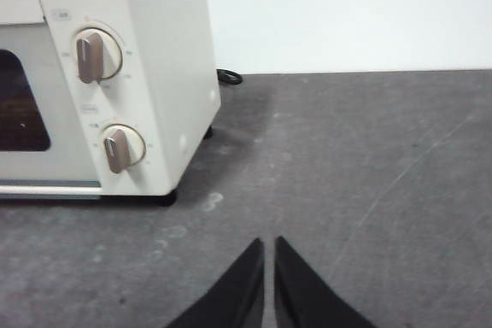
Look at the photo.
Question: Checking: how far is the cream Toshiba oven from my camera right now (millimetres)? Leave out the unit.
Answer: 296

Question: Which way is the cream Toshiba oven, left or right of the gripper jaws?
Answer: left

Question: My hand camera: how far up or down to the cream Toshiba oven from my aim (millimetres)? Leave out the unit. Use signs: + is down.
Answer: -7

